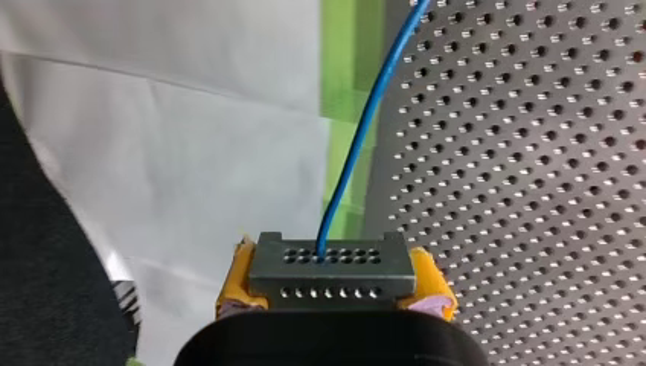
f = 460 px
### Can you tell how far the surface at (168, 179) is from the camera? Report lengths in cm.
50.6 centimetres from the camera.

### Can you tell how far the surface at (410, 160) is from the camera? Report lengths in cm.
39.0 centimetres from the camera.

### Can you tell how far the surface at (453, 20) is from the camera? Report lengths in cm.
33.4 centimetres from the camera.

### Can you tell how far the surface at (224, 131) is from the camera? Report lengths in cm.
44.7 centimetres from the camera.

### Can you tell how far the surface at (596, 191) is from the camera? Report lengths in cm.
35.7 centimetres from the camera.

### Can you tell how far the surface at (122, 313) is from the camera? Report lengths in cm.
65.1 centimetres from the camera.

